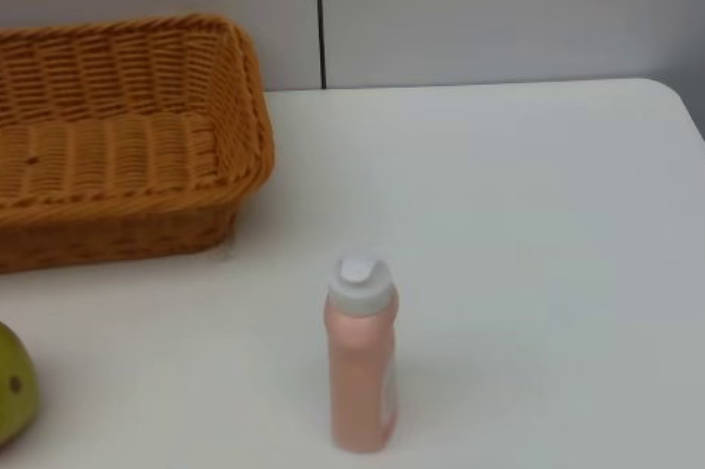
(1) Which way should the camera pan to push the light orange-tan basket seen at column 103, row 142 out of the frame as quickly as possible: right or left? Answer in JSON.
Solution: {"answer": "right"}
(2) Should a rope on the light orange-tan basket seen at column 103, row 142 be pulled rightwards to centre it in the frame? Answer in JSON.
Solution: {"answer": "yes"}
